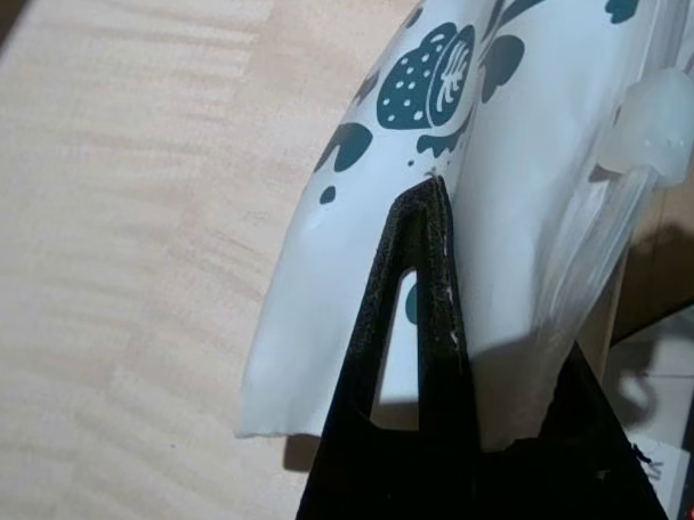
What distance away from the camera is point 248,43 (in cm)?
24.4

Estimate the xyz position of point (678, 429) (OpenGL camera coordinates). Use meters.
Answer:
(0.304, -0.155, -0.669)

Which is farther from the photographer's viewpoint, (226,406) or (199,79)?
(199,79)

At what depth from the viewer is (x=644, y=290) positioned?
966 mm

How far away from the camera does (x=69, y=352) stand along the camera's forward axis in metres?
0.215

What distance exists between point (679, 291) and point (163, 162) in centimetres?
88.6

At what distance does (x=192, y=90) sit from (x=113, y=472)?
0.118m

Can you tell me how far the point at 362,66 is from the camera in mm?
239

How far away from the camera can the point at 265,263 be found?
220 millimetres

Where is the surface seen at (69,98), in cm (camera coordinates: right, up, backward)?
(-9.0, 5.3, -24.2)

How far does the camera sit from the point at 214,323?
215mm

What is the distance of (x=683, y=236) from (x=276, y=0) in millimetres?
881

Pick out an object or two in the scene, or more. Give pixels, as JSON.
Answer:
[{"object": "bag", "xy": [530, 73]}]

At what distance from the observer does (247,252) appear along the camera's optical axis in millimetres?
221

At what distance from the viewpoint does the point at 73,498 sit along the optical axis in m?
0.202

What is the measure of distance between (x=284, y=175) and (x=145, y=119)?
5.0 centimetres

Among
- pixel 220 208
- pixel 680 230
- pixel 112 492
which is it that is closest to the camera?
pixel 112 492

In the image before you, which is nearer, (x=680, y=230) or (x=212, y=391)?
(x=212, y=391)
